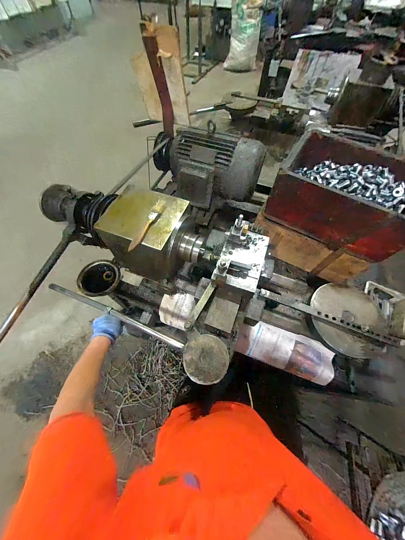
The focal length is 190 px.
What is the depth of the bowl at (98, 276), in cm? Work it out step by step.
Edge pixels: (77, 278), (120, 278)
Actual span ~ 14.9 cm
Span in pixels = 120 - 77 = 43 px
Distance = focal length * actual span / span in pixels = 190 * 14.9 / 43 = 65.8 cm
